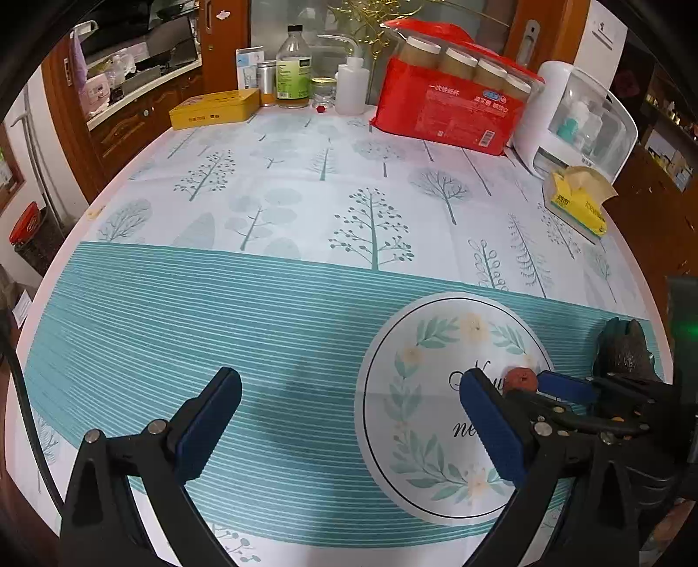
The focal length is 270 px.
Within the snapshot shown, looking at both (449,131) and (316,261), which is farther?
(449,131)

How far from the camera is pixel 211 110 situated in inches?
15.08

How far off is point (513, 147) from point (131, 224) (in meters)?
0.767

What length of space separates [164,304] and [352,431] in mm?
190

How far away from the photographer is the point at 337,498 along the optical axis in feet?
0.461

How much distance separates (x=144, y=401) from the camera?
6.05 inches

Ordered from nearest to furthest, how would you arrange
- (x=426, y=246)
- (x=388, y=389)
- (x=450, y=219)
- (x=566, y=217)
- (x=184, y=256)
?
(x=388, y=389) < (x=184, y=256) < (x=426, y=246) < (x=450, y=219) < (x=566, y=217)

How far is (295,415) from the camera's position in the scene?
169 millimetres

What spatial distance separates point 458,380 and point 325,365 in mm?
106

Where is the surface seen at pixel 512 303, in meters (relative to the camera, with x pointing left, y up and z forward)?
(-0.170, -0.009, 0.241)

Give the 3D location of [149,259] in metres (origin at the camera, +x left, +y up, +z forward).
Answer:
(0.207, 0.038, 0.223)

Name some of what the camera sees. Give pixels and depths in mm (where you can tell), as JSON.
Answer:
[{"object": "white organiser box", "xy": [580, 127]}, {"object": "plate", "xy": [419, 436], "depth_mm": 168}, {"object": "yellow tissue pack", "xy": [576, 205]}, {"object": "yellow tin", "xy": [214, 109], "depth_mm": 383}]

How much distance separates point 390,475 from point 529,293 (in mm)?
237

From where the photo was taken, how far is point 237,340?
0.634ft

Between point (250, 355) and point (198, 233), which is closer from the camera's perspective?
point (250, 355)

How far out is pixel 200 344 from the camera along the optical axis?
0.187 metres

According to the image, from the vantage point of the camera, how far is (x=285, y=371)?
186 millimetres

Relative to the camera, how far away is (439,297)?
0.770 ft
